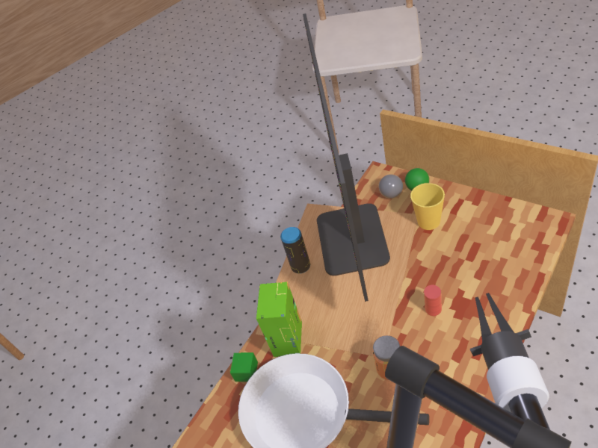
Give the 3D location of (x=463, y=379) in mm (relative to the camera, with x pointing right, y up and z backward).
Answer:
(353, -335, -1287)

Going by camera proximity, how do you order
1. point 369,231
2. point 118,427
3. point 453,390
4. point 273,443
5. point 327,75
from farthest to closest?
point 327,75
point 118,427
point 369,231
point 273,443
point 453,390

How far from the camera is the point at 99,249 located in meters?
2.642

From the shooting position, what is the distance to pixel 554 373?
1880 mm

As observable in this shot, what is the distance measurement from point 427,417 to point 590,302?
112.3cm

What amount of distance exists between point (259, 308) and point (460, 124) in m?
1.753

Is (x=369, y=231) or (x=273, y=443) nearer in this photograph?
(x=273, y=443)

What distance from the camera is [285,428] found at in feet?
4.230

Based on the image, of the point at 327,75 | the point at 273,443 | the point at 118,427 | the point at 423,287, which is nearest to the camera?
the point at 273,443

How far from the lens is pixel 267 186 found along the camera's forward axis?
106.25 inches

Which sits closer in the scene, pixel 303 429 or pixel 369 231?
pixel 303 429

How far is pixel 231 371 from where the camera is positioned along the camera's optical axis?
1360 millimetres

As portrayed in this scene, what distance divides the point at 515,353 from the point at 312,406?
57.4 cm

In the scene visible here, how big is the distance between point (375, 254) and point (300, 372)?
14.53 inches

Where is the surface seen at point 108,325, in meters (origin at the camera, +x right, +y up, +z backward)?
(-0.749, -0.399, -2.355)

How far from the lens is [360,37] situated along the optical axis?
2507 millimetres

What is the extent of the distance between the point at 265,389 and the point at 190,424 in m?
0.185

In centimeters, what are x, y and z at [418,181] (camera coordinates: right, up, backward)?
(32.5, 11.4, -162.0)

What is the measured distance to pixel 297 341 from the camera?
138.6 cm

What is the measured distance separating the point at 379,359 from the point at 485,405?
0.480 meters

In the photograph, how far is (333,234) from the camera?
5.289 feet

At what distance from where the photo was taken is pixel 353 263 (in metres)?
1.535

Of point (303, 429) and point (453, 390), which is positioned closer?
point (453, 390)
